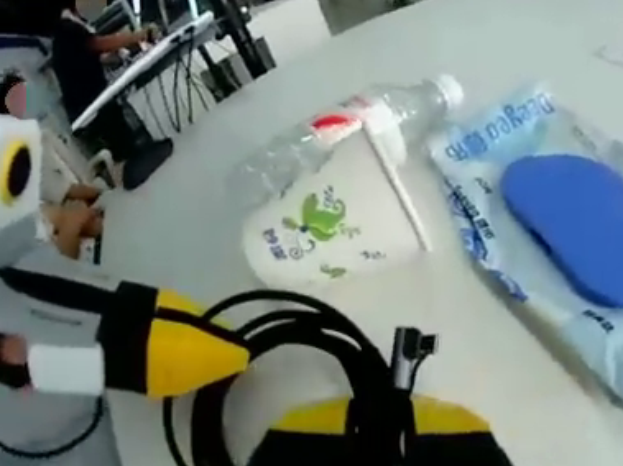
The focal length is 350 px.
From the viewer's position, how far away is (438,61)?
0.342 meters

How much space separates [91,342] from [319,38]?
2.099 m

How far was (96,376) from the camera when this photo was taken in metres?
0.102

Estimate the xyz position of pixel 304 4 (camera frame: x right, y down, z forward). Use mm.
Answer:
(-99, -1307, 1667)

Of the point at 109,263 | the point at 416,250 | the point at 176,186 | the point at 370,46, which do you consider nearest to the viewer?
the point at 416,250

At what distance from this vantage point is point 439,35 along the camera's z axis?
404 mm

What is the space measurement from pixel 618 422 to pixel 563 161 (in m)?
0.150

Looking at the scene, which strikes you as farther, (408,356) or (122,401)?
(122,401)

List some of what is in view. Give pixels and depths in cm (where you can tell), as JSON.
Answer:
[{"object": "cable", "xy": [280, 342]}, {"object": "thin white stick", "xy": [395, 186], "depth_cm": 13.9}]

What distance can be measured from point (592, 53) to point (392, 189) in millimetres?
346

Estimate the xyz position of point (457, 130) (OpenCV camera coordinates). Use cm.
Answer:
(9.6, -7.1, 21.1)

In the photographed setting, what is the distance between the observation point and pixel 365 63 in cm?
41.1

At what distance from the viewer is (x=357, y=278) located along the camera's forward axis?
0.624 ft

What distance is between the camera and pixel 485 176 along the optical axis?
0.187 m

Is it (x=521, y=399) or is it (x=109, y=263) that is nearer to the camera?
(x=521, y=399)

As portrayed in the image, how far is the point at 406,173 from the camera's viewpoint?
231 millimetres

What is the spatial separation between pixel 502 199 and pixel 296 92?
328 mm

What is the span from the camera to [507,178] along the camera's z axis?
0.176m
